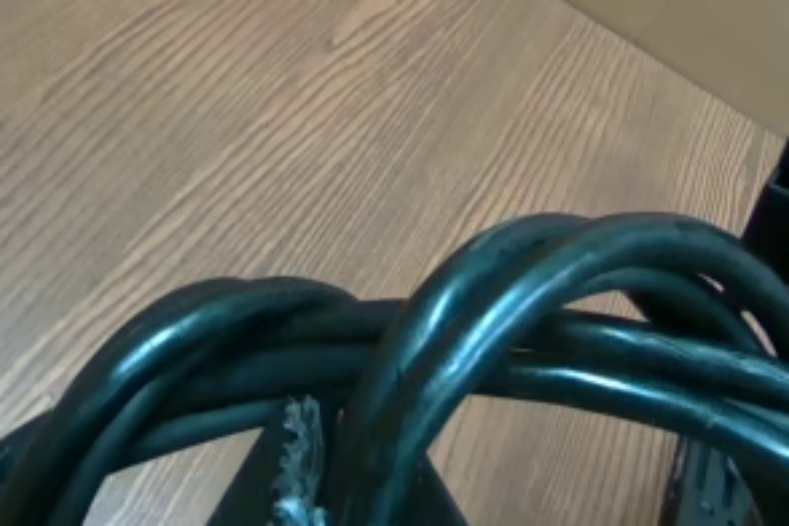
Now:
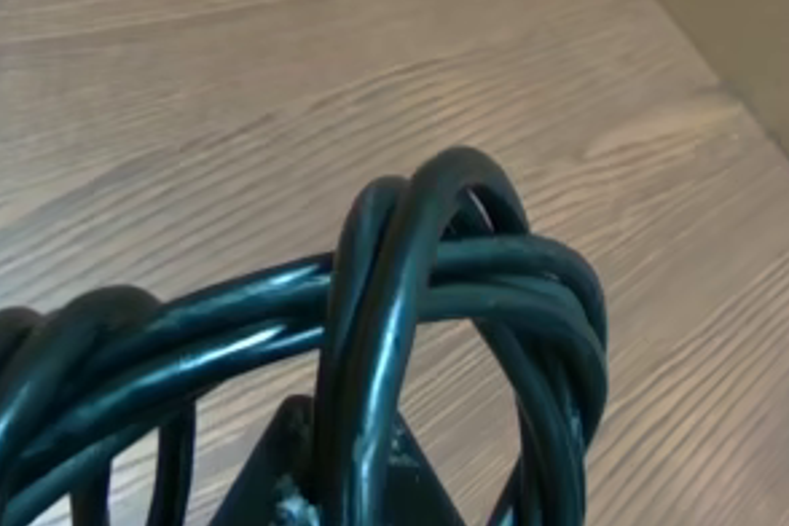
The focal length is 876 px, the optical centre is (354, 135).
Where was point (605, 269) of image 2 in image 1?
[386, 140]
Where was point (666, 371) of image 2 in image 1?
[472, 209]
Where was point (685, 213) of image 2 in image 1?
[445, 60]
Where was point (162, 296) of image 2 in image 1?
out of view
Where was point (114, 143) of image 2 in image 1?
out of view
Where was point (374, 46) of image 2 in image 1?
[87, 16]
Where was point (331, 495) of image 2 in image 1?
on the gripper
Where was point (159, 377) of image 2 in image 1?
on the gripper
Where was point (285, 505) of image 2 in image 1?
on the gripper
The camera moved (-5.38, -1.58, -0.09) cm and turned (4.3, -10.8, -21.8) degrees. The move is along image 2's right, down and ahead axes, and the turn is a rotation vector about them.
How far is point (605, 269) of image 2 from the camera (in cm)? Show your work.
Match in image 1: (386, 140)
Lens distortion: small
Corrected for the turn = (386, 140) rotated by (-4.3, 10.8, 21.8) degrees = (534, 249)
Parallax in x = 534 - 605 = -71 px
Pixels from centre = 534 - 354 = 180 px
Depth = (focal length × move right - pixels from centre × move ahead) / parallax = (876 × (-5.38) - 180 × (-0.09)) / (-71) = (-4712.88 - (-16.2)) / (-71) = -4696.68 / (-71) = 66.2 cm
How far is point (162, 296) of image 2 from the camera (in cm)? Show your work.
Match in image 1: out of view, so can't triangulate
Depth ≈ 49.3 cm
